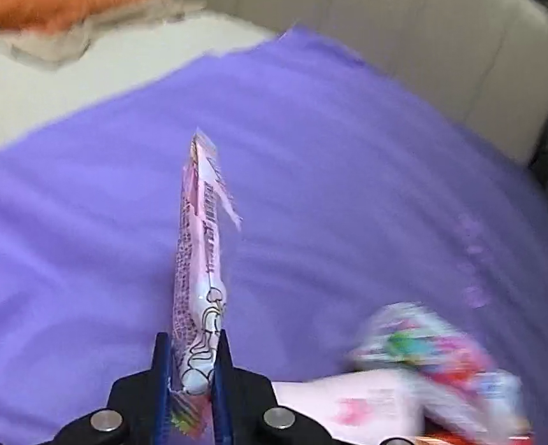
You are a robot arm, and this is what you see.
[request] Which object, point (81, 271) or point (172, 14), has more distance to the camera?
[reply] point (172, 14)
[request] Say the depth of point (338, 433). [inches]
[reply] 5.5
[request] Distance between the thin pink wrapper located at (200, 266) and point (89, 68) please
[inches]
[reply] 15.9
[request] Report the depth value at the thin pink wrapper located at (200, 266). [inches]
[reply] 4.5
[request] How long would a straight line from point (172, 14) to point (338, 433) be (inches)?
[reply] 29.2
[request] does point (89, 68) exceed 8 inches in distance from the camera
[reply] Yes.
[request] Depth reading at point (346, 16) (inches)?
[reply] 28.4
